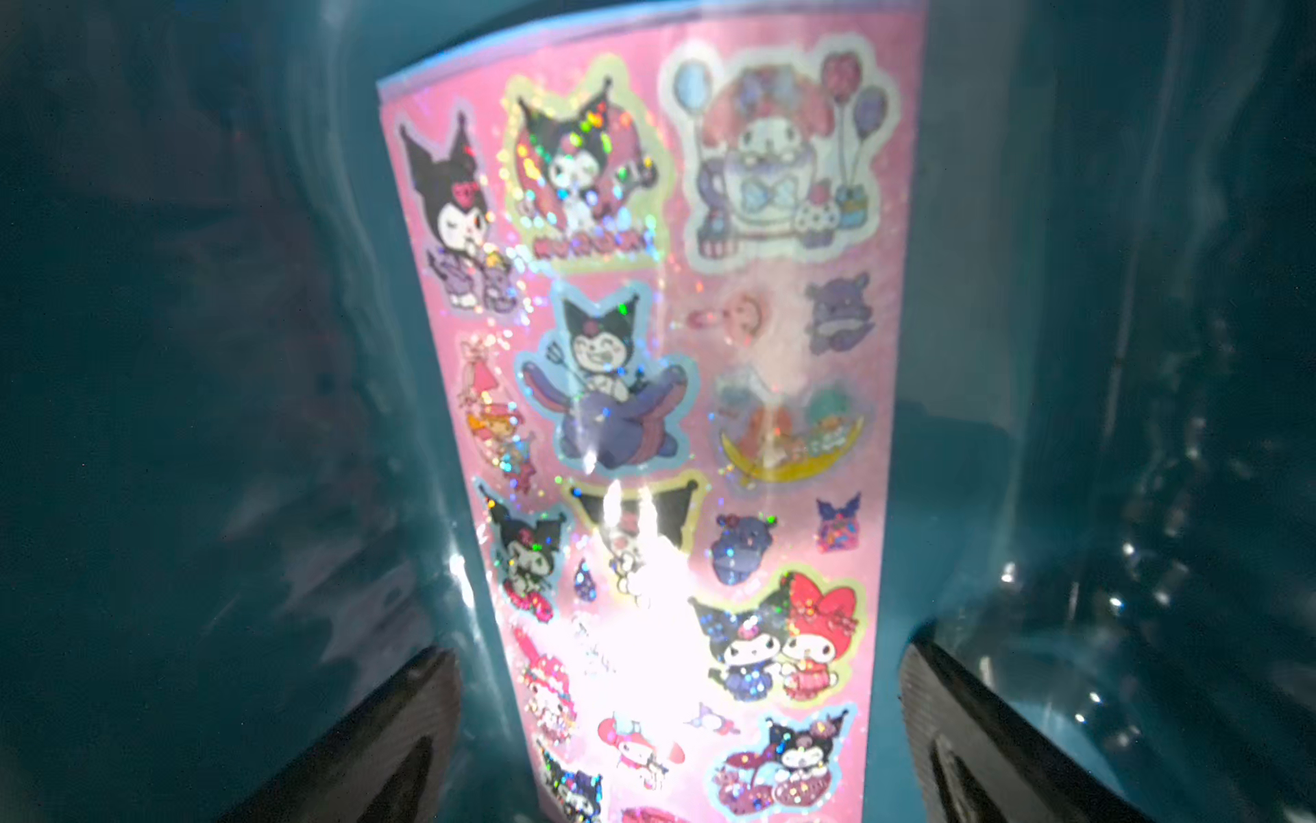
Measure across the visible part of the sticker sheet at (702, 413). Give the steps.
True size ≈ 8.1 cm
Endpoints: (452, 413), (892, 413)
Size in pixels = 892 - 452 = 440 px
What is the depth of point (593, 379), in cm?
7.9
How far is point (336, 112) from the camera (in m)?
0.078
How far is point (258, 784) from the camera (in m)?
0.095
